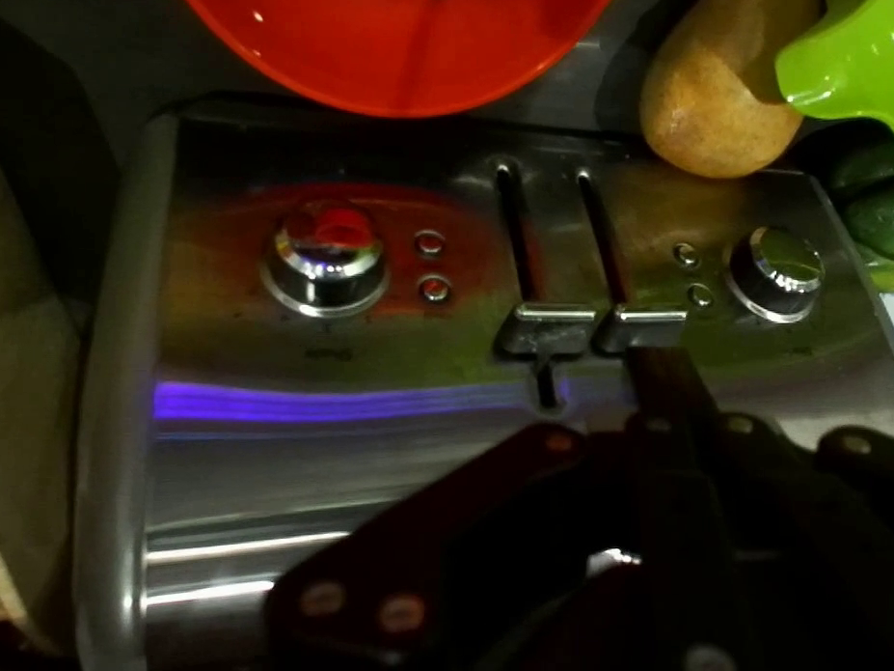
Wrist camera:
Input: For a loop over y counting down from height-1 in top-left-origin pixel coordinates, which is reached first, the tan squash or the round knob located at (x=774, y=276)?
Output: The round knob
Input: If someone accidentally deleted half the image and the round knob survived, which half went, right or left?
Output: Left
